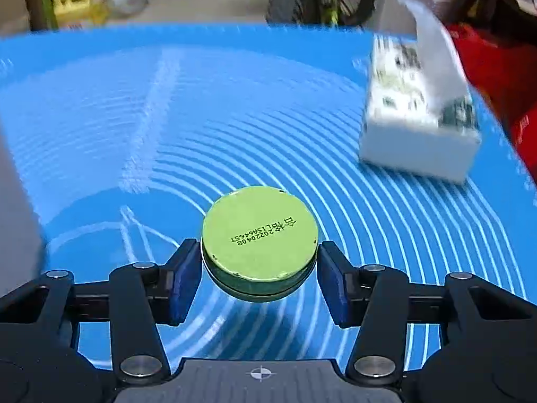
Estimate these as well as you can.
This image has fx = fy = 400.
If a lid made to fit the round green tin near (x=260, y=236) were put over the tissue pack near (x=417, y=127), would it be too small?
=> yes
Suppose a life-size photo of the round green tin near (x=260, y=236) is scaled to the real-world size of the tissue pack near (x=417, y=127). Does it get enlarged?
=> yes
